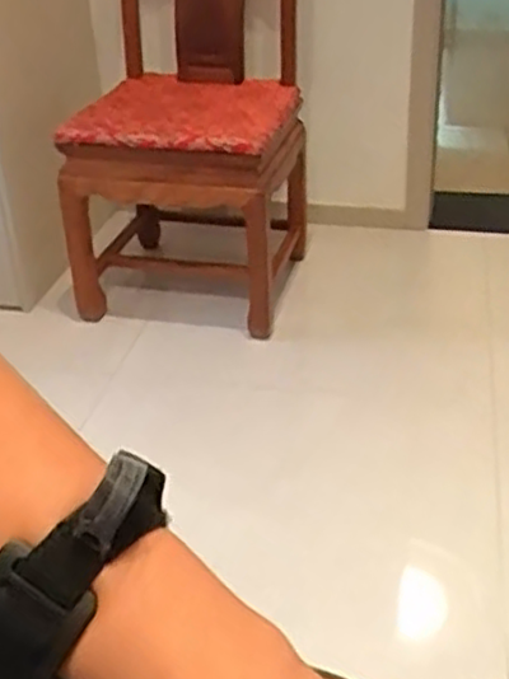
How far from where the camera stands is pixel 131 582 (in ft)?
0.882

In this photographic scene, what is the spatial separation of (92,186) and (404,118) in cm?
80.4

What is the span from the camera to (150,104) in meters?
1.718

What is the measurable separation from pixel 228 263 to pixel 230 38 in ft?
1.774

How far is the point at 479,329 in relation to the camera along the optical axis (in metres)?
1.993

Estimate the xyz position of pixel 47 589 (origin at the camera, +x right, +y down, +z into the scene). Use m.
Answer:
(-0.063, 0.075, 0.264)

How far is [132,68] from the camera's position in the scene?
6.169 ft

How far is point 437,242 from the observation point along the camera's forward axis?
7.135 ft

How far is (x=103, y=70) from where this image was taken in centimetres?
187.3

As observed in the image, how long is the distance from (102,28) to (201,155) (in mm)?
465

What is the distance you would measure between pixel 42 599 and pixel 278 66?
1.888 m

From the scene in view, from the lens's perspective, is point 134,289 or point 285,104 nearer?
point 285,104

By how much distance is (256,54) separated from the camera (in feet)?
6.757

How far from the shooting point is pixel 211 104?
5.843 ft

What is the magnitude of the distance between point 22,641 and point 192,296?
171.0 cm

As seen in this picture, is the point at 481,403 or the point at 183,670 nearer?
the point at 183,670

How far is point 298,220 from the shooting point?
209.3 centimetres

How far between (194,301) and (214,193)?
32.0 centimetres

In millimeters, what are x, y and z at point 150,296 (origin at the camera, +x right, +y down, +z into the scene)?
(-246, -103, 1997)

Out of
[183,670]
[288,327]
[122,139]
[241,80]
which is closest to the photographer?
[183,670]

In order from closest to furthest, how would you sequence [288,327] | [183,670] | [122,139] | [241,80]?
1. [183,670]
2. [122,139]
3. [241,80]
4. [288,327]

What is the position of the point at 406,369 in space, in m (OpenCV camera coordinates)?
(0.388, 0.075, 2.120)

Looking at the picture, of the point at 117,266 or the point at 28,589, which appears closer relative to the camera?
the point at 28,589
